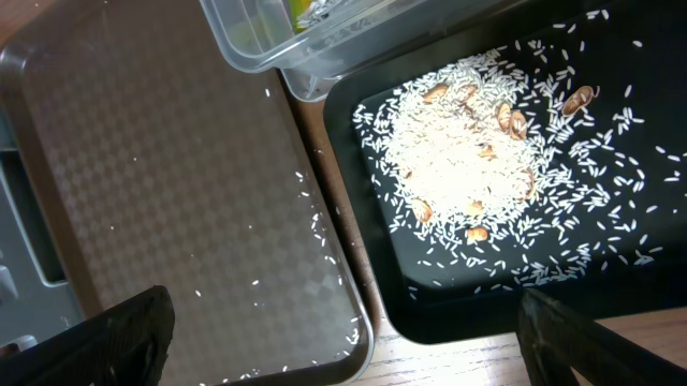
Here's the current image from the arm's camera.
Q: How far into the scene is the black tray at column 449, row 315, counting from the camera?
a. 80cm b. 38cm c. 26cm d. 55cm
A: c.
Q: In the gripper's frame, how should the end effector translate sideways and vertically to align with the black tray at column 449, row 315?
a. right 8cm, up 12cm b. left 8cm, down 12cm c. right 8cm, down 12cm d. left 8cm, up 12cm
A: c.
